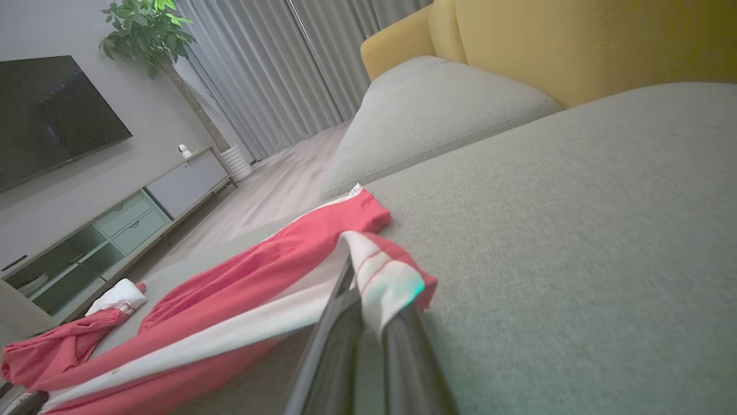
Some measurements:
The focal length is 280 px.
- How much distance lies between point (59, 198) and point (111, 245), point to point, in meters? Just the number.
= 0.54
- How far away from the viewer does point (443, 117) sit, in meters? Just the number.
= 0.63
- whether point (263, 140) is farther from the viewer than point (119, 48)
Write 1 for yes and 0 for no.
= 1
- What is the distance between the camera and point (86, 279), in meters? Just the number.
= 1.66
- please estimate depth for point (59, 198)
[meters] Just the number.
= 1.85
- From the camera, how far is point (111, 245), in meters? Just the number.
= 1.82
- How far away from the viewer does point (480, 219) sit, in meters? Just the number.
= 0.25
